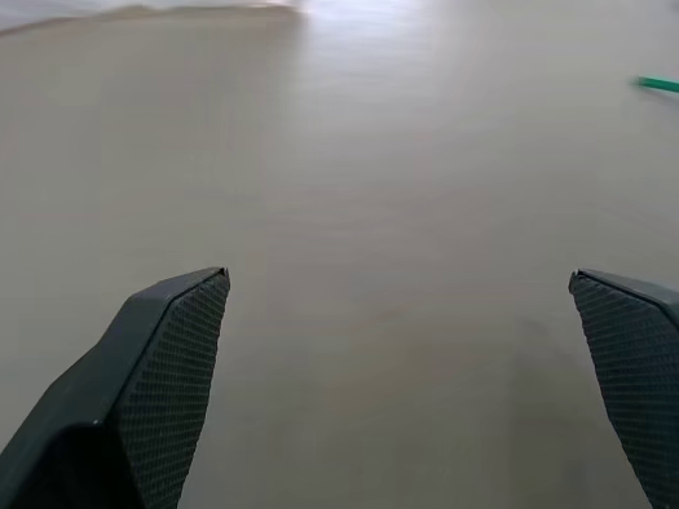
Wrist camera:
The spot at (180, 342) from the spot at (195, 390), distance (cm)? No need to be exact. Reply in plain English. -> The real-world distance between the spot at (180, 342) and the spot at (195, 390) is approximately 1 cm.
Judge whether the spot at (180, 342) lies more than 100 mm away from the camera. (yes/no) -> No
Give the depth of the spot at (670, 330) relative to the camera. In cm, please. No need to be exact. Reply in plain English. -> The z-distance from the camera to the spot at (670, 330) is 7 cm.
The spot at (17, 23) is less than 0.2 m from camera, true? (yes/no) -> No
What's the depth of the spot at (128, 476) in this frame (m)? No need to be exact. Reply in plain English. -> In this image, the depth of the spot at (128, 476) is roughly 0.06 m.
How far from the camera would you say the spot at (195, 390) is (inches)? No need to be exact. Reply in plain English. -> The spot at (195, 390) sits 3 in from the camera.
